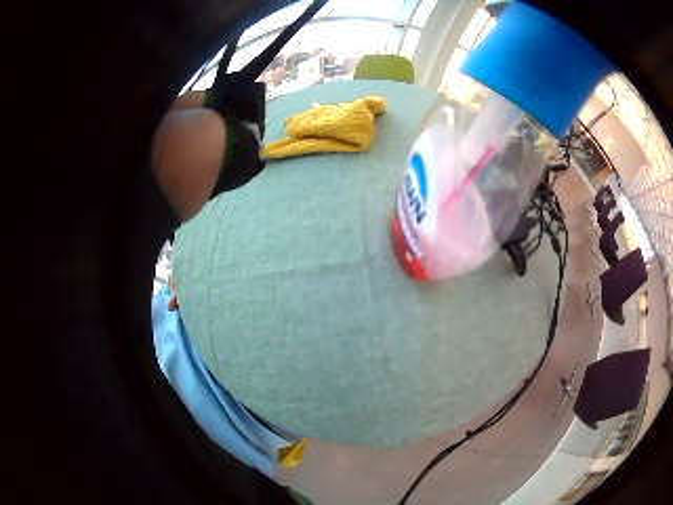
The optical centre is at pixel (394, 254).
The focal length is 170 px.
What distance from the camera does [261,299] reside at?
0.432 ft

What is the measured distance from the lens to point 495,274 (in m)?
0.187

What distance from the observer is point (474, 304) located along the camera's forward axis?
16.9 cm

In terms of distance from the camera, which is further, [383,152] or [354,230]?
[383,152]

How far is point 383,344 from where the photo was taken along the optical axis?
0.467ft

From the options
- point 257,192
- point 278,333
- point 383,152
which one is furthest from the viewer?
point 383,152

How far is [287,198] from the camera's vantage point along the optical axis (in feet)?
0.568

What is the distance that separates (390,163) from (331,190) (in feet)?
0.308

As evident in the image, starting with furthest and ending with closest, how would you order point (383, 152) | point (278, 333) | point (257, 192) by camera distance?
point (383, 152)
point (257, 192)
point (278, 333)

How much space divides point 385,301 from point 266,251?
0.443 feet

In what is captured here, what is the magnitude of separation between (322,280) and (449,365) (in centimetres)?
14.8

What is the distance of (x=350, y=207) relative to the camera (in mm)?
183

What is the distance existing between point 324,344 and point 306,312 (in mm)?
33

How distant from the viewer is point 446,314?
160 mm

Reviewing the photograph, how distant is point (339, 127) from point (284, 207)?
135 millimetres

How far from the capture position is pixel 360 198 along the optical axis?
0.190m

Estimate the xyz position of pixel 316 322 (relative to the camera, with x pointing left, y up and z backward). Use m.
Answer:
(0.070, -0.061, -0.137)

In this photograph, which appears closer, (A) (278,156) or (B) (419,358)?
(B) (419,358)

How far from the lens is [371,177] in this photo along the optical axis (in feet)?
0.673

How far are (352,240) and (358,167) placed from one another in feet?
0.364

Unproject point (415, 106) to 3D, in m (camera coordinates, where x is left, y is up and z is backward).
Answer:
(-0.052, 0.370, -0.321)

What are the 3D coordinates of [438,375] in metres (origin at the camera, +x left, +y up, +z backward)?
(-0.043, -0.118, -0.138)

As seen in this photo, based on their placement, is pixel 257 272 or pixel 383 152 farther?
pixel 383 152
